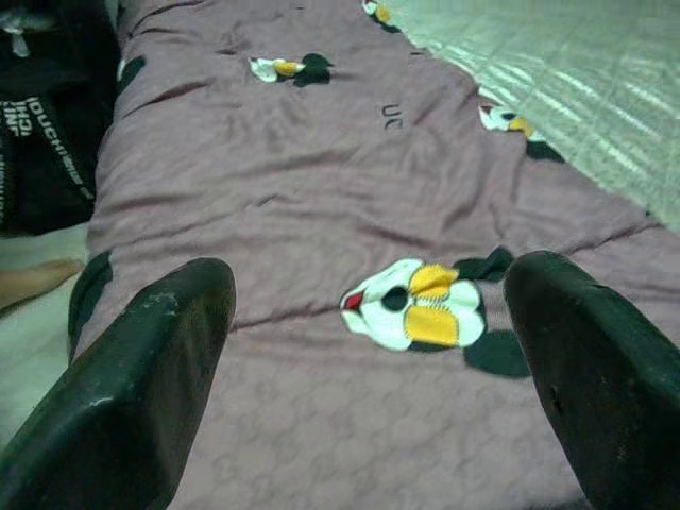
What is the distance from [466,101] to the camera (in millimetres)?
576

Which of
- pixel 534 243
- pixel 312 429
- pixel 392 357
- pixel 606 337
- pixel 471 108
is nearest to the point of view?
pixel 606 337

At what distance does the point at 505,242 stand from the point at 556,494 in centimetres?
20.3

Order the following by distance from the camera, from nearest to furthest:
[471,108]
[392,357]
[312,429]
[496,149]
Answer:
[312,429] → [392,357] → [496,149] → [471,108]

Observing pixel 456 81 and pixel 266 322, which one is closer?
pixel 266 322

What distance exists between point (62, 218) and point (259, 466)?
1.005 metres

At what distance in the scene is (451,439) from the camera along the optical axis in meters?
0.238

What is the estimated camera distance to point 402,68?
0.664 metres

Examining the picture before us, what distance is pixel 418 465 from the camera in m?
0.225

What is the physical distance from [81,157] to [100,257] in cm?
70.9

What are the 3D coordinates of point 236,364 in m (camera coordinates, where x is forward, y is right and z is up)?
(0.285, -0.070, -0.072)

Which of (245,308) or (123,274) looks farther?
(123,274)

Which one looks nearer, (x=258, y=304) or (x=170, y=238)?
(x=258, y=304)

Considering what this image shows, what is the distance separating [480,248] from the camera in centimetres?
36.7

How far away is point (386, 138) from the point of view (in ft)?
1.642

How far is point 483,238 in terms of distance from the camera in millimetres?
378

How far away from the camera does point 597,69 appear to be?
72.9 cm

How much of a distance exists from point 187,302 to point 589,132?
0.636m

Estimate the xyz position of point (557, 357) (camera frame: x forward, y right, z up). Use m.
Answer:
(0.080, 0.040, -0.019)

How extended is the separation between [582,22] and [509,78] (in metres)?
0.375

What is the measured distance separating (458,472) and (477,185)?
28.9cm

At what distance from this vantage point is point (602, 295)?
0.074 meters

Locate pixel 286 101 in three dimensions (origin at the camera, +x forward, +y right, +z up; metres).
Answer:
(0.590, -0.076, 0.210)
